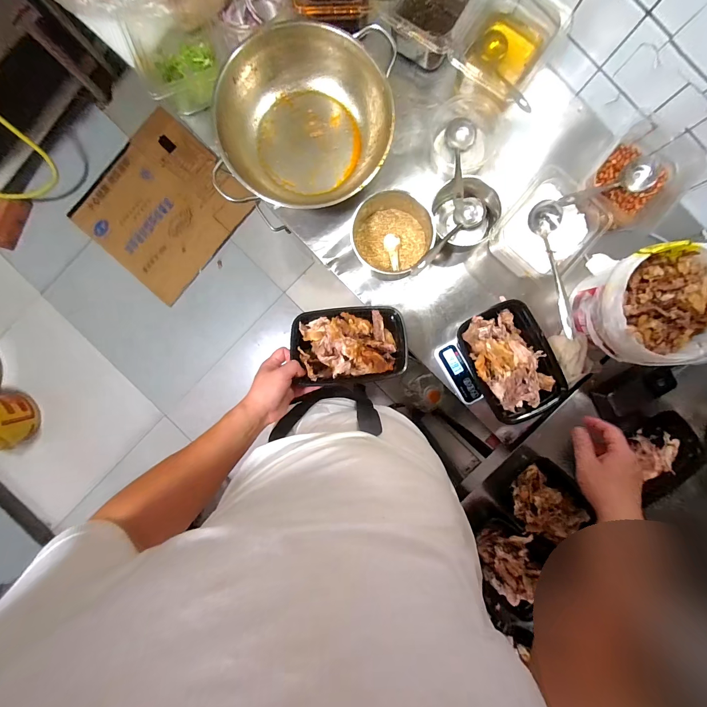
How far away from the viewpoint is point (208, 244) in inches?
57.15

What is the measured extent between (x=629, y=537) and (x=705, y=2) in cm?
101.9

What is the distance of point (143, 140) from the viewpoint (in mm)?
1451

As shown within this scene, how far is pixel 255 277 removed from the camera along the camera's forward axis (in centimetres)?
145.1

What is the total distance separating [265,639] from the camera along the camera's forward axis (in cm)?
17.4

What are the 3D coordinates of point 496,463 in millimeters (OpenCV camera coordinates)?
(319, 244, 706)

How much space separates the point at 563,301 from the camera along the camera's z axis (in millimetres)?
561

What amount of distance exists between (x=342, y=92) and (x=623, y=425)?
900 millimetres

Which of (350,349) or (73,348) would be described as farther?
(73,348)

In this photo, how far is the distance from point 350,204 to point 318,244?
107 mm

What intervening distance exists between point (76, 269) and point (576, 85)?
1960mm

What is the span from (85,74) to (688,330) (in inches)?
83.84

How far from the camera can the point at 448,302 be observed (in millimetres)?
682

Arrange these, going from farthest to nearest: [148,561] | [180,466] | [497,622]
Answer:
[497,622] > [180,466] > [148,561]

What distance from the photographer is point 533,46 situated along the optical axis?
596 mm

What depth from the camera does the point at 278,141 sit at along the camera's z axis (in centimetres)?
67.6

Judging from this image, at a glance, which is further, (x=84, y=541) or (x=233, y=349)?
(x=233, y=349)

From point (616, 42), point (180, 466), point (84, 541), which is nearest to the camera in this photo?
point (84, 541)

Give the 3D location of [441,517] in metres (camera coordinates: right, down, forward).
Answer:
(0.093, 0.175, 0.337)

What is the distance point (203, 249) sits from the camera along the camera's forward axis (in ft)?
4.771

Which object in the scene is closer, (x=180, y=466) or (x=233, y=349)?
(x=180, y=466)

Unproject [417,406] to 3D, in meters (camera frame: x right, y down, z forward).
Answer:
(0.253, 0.208, 1.244)

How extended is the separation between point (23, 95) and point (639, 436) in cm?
214.4
